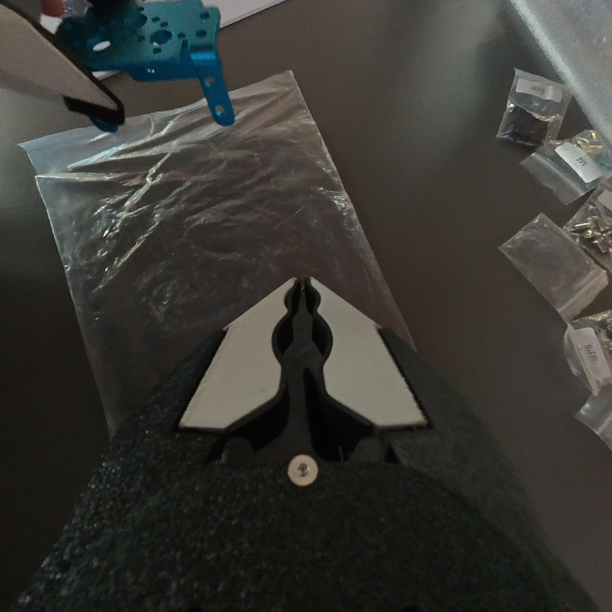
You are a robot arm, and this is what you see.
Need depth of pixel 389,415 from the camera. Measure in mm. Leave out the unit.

66

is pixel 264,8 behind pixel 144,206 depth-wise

Yes

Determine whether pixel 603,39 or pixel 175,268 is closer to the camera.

pixel 175,268

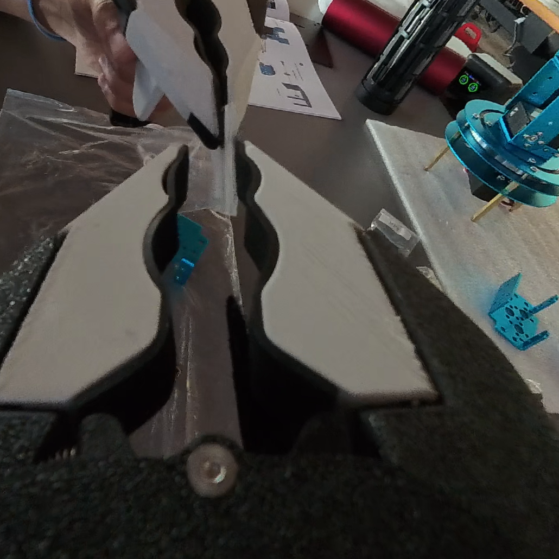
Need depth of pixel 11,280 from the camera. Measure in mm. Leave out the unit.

78

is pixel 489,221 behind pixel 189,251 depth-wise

Yes

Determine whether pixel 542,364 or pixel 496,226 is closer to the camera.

pixel 542,364

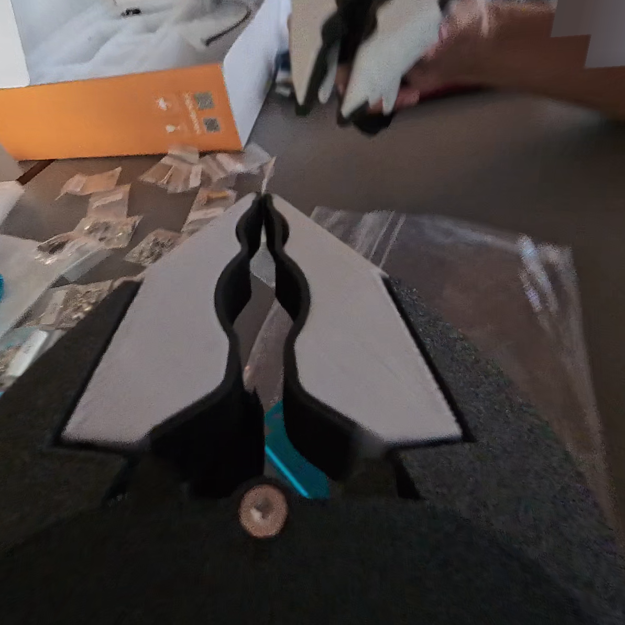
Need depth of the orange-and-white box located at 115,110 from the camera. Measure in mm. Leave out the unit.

364

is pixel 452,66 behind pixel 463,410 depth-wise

Yes

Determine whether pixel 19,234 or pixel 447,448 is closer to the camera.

pixel 447,448

